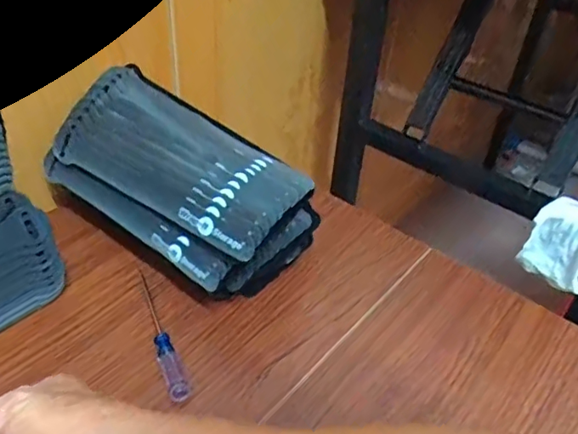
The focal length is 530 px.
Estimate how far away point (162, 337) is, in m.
0.382
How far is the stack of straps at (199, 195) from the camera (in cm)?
42.7
